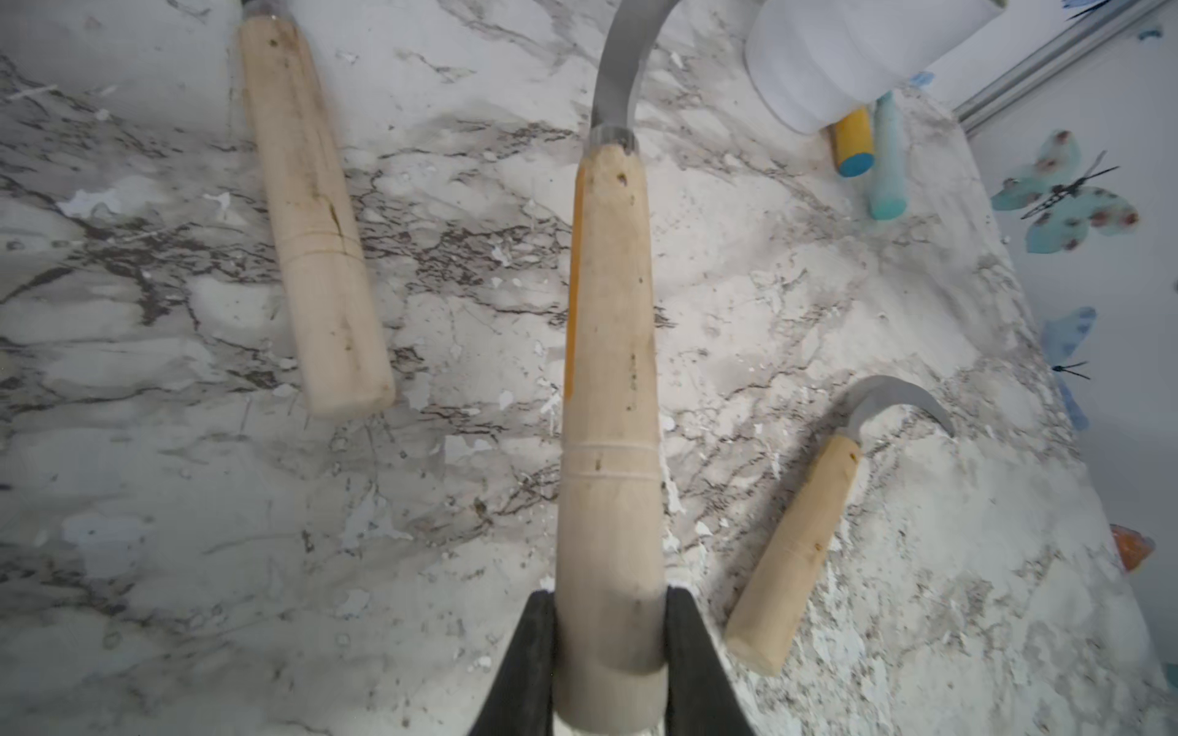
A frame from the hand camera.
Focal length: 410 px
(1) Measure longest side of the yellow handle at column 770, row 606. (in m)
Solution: ~0.123 metres.
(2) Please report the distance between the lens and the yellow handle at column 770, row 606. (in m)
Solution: ~0.174 metres.
